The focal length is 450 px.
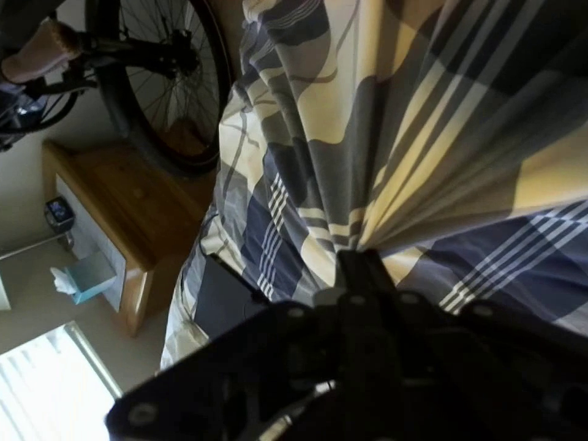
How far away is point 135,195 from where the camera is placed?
1750 mm

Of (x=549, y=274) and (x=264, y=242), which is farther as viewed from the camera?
(x=264, y=242)

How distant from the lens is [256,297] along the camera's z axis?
0.993 m

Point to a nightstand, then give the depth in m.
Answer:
(136, 203), 1.728 m

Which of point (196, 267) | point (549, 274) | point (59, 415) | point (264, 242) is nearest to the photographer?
point (549, 274)

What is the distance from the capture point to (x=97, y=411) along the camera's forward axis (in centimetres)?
168.3

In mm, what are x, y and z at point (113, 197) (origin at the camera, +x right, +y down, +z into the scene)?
(-695, -88, 1702)

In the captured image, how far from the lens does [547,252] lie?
0.476 metres

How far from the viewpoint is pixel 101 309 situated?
1.902 meters

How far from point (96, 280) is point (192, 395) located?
172.4cm

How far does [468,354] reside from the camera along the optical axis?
0.097 metres

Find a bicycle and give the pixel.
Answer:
(161, 91)

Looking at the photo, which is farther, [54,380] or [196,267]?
[54,380]

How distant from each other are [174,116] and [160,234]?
515mm

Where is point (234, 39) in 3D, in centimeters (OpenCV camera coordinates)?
(-19.5, -59.6, 147.5)

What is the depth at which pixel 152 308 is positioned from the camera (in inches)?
69.24

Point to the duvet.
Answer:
[448,152]

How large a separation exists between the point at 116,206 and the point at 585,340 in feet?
5.713

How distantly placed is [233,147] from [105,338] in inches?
54.97

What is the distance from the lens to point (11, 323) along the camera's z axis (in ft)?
5.697
